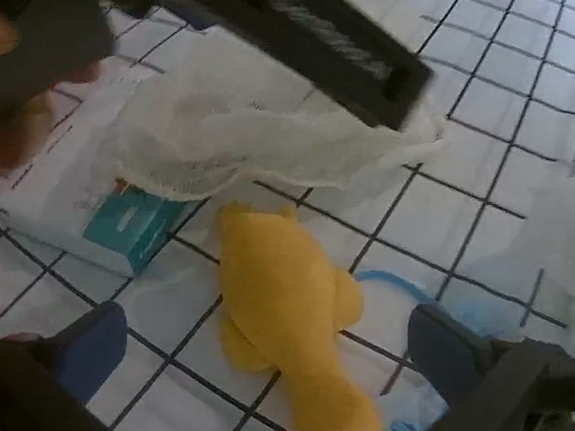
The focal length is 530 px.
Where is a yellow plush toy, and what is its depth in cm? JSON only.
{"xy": [287, 300], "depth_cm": 18.4}
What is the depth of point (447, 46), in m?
0.333
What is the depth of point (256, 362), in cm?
19.3
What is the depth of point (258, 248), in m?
0.193
